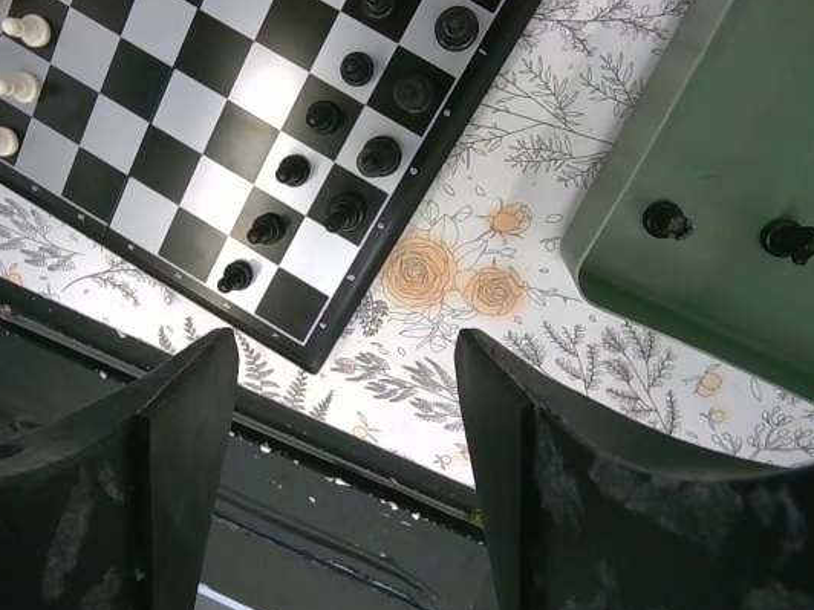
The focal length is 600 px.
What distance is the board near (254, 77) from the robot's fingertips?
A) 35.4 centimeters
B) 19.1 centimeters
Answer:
B
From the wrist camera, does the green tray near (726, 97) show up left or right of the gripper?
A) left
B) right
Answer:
B
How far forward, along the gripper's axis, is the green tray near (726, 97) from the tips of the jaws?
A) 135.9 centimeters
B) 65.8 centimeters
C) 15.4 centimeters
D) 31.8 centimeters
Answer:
C
